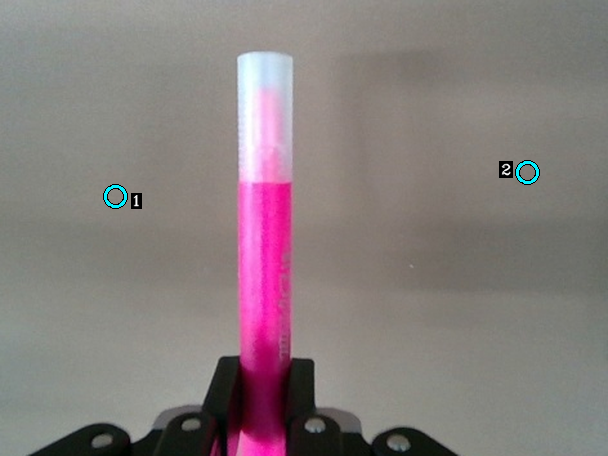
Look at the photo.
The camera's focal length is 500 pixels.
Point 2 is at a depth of 21.2 centimeters.
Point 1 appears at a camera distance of 25.0 centimeters.
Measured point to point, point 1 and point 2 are 19.5 centimeters apart.
